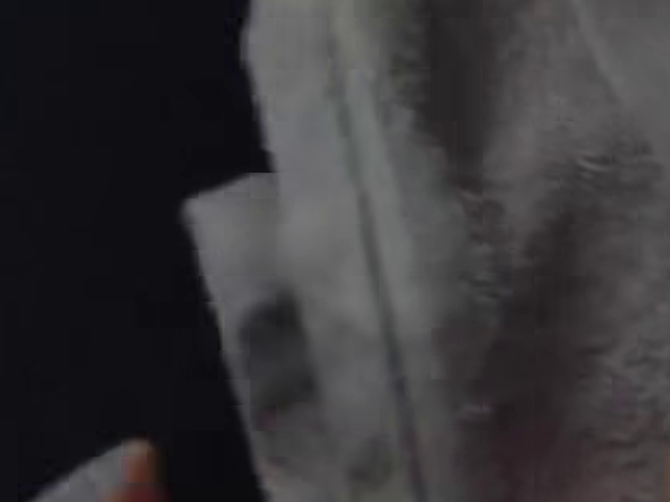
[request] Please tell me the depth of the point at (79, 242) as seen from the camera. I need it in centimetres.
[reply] 13.6
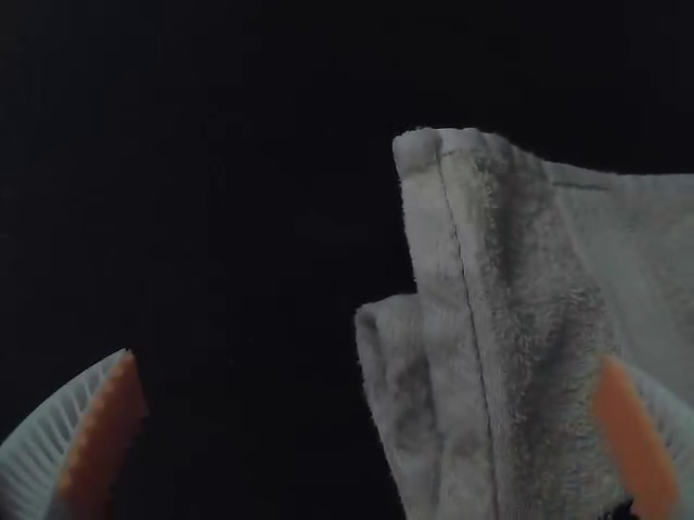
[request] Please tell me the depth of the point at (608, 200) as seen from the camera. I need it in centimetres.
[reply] 19.4
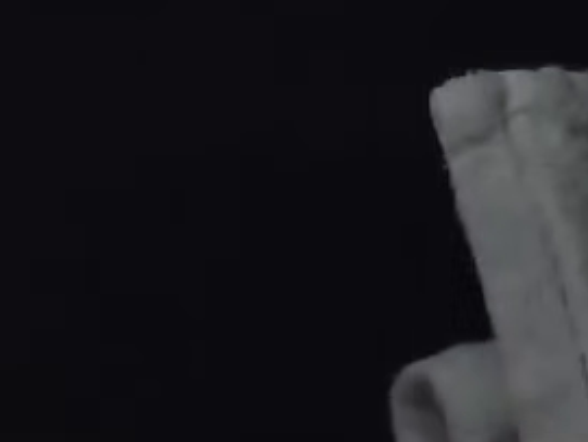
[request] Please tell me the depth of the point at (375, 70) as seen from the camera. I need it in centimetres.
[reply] 21.9
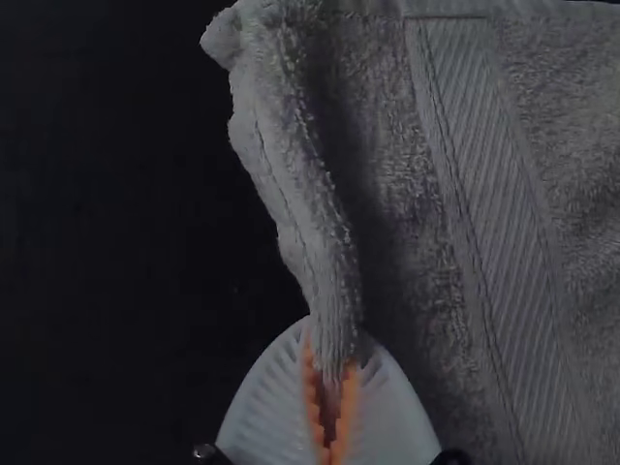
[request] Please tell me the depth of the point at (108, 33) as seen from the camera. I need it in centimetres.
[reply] 13.5
